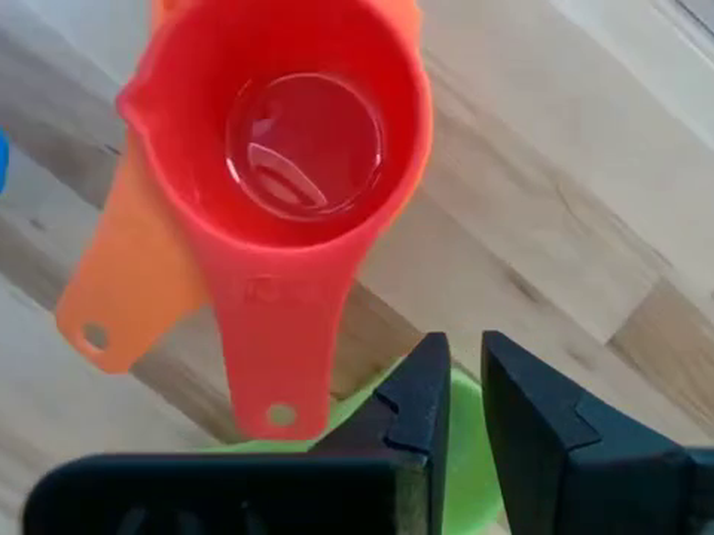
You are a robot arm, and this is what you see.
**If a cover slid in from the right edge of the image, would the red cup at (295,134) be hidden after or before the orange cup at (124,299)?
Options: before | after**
before

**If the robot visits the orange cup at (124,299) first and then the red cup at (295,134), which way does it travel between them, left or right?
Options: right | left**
right

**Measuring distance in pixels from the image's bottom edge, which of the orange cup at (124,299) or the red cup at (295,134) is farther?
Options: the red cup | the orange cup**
the red cup

